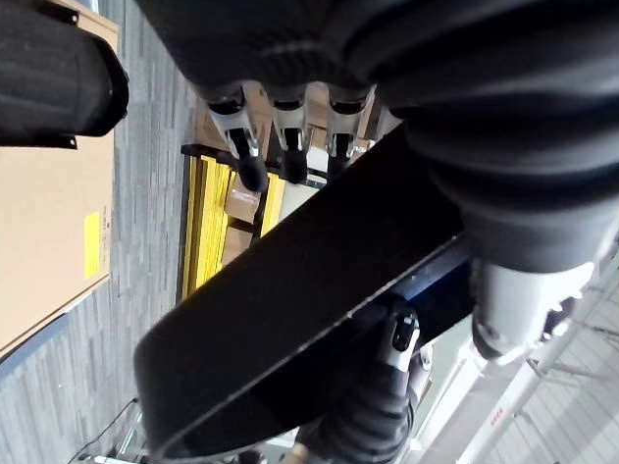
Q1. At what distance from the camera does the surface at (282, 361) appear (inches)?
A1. Estimated at 4.3 in.

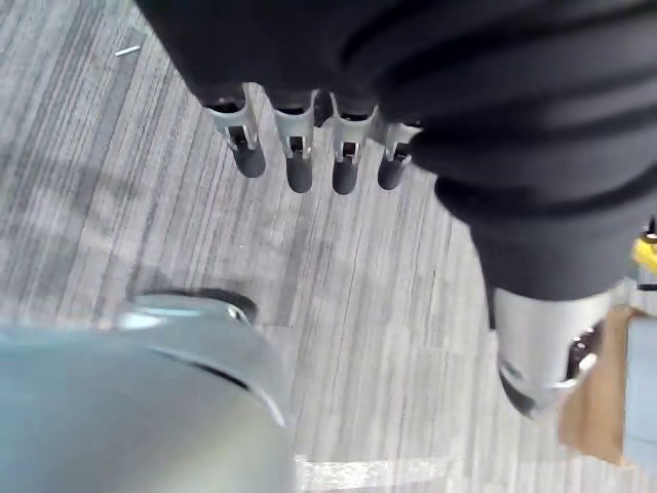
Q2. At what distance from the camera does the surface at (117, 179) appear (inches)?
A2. Estimated at 19.3 in.

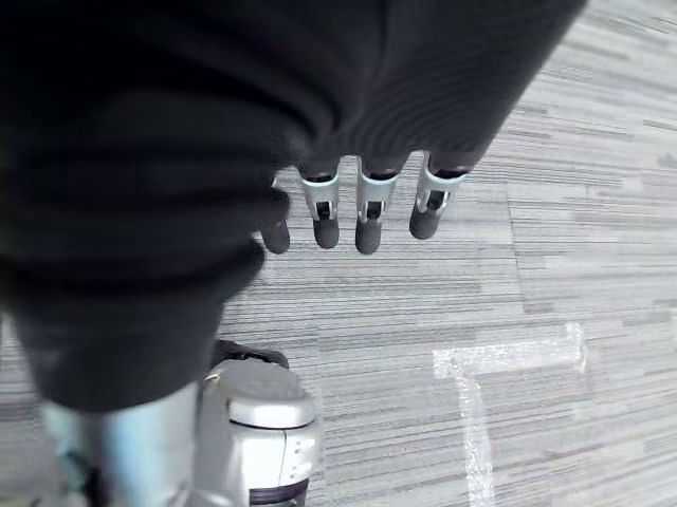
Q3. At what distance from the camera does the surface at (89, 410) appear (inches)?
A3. Estimated at 5.0 in.

